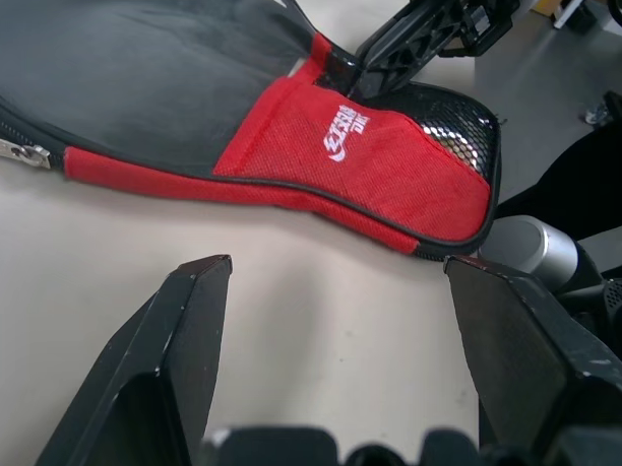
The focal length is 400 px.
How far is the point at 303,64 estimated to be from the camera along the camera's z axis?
22.1 centimetres

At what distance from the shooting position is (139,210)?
0.514 feet

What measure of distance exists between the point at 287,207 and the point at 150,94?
0.259ft

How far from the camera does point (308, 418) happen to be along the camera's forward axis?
5.18 inches

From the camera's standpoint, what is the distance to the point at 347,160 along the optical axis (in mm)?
178

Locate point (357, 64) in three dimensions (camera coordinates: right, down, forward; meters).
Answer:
(0.024, -0.087, 0.207)

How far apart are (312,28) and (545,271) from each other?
0.618 feet

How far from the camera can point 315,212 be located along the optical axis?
18.0 centimetres

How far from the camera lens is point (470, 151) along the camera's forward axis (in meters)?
0.21

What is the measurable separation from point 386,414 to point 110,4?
225mm

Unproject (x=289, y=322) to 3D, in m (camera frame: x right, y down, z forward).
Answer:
(-0.008, 0.033, 0.149)

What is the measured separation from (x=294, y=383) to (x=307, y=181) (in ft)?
0.26

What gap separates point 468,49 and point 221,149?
0.479ft

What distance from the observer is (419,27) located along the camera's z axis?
0.647ft

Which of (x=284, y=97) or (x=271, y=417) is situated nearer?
(x=271, y=417)

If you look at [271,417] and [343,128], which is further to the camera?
[343,128]

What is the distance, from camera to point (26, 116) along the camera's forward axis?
14.3 cm

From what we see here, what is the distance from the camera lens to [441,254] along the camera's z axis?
0.572ft

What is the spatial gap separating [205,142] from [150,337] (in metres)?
0.12

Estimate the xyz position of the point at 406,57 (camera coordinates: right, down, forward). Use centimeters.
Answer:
(5.0, -9.2, 20.9)
